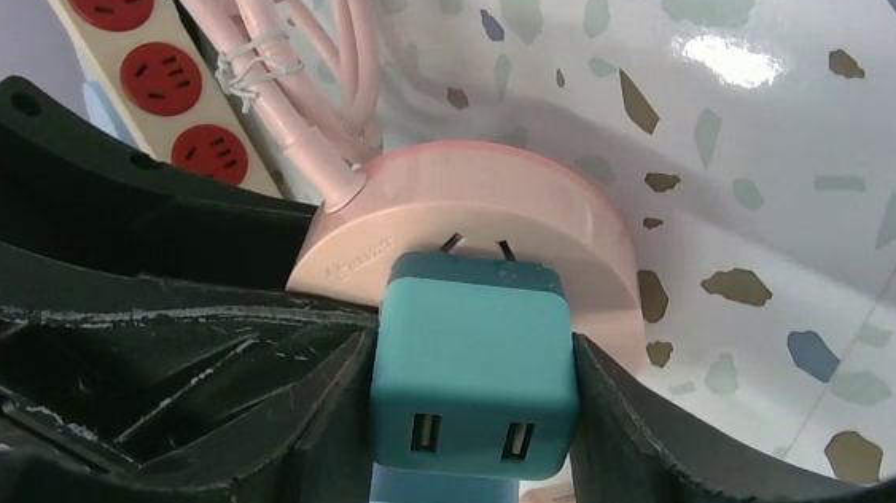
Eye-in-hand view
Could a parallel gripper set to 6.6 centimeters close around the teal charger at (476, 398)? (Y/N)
Y
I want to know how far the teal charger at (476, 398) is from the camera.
11.7 centimeters
